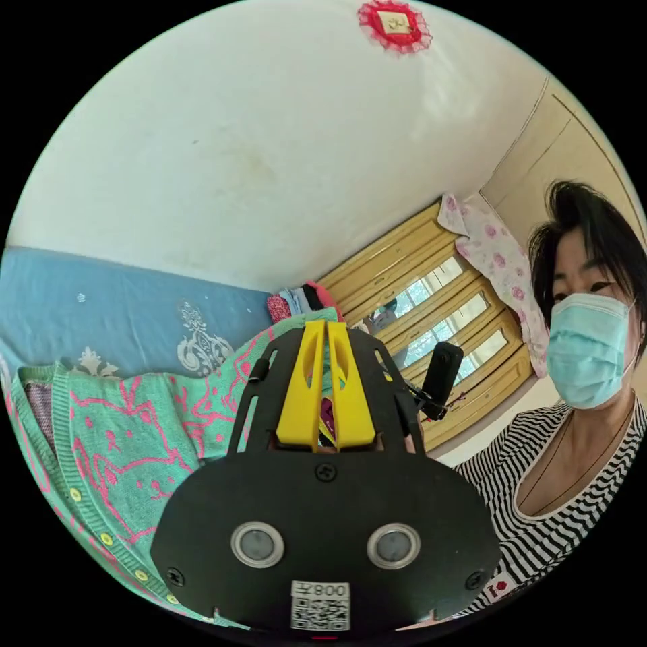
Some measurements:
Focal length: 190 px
**Question:** What's the range from the camera to the spot at (448, 267)?
**Answer:** The spot at (448, 267) sits about 147.3 cm away.

**Question:** What's the range from the camera to the spot at (187, 437)?
**Answer:** The spot at (187, 437) sits about 31.8 cm away.

**Question:** What's the range from the camera to the spot at (447, 255)?
**Answer:** The spot at (447, 255) sits about 144.9 cm away.

**Question:** What's the range from the camera to the spot at (398, 191)?
**Answer:** The spot at (398, 191) sits about 105.7 cm away.

**Question:** What's the range from the camera to the spot at (199, 428)?
**Answer:** The spot at (199, 428) sits about 37.0 cm away.

**Question:** What's the range from the camera to the spot at (172, 219)?
**Answer:** The spot at (172, 219) sits about 40.7 cm away.

**Question:** What is the distance between the camera and the spot at (368, 167)?
**Answer:** The spot at (368, 167) sits about 71.2 cm away.

**Question:** Find the distance between the spot at (187, 437) and the spot at (398, 191).
**Answer:** Looks like 163.1 cm.

